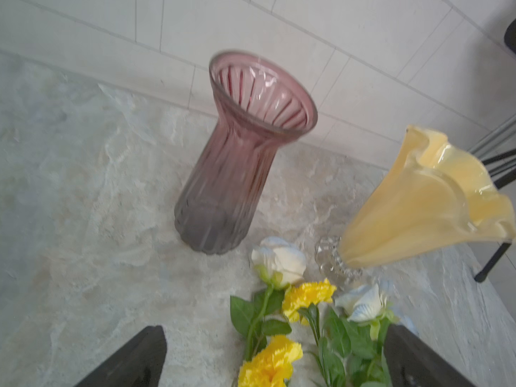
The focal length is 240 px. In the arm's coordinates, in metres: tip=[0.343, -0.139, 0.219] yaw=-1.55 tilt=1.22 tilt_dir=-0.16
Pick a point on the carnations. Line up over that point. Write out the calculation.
Carnations: at (269, 365)
Going straight down, the gripper lands at: (187, 382)
Gap right in the image ≈ 0.063 m
Gap up in the image ≈ 0.009 m
Image right, in the arm's axes = (cos(yaw), sin(yaw)) = (cos(-1.55), sin(-1.55)) = (0.021, -1.000)
Image up, in the arm's axes = (-sin(yaw), cos(yaw)) = (1.000, 0.021)
Move = gap right * image right + gap up * image up = 0.063 * (0.021, -1.000) + 0.009 * (1.000, 0.021) = (0.010, -0.063) m
Target = tip + move = (0.343, -0.139) + (0.010, -0.063) = (0.353, -0.202) m
Length of the move = sqrt(0.010^2 + (-0.063)^2) = 0.064 m
Lined up before the move (within 0.02 m)? 0.064 >= 0.02, so no
